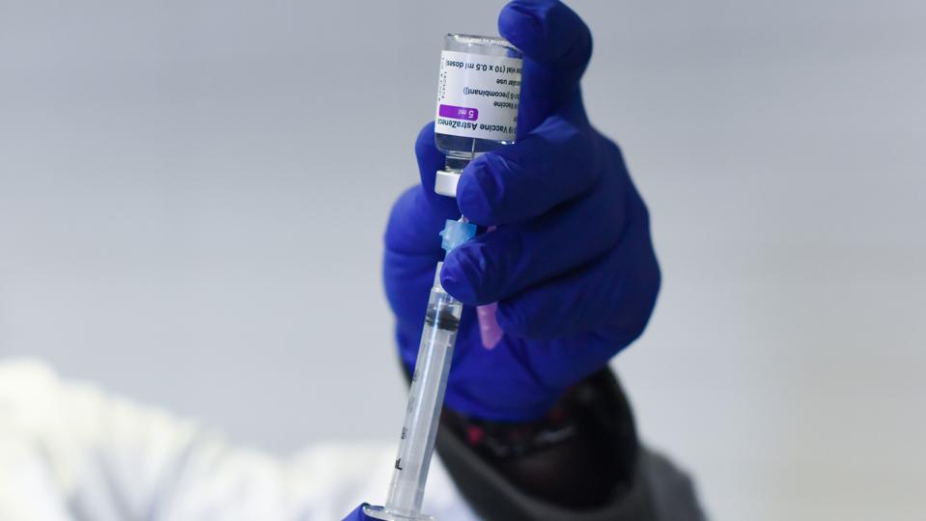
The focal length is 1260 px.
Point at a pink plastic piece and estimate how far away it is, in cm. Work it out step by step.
Location: (489, 321)
Edges: (489, 227), (490, 348)
Size in the image = sqrt((490 - 489)**2 + (348 - 227)**2) = 121 px
Actual size ~ 4.0 cm
Depth = focal length * actual size / size in the image = 1260 * 4.0 / 121 = 41.7 cm
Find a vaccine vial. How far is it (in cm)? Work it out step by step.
Location: (475, 101)
Edges: (452, 196), (491, 38)
Size in the image = sqrt((491 - 452)**2 + (196 - 38)**2) = 163 px
Actual size ~ 4.4 cm
Depth = focal length * actual size / size in the image = 1260 * 4.4 / 163 = 34.0 cm
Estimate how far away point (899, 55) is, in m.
0.556
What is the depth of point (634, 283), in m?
0.416
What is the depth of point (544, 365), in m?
0.447
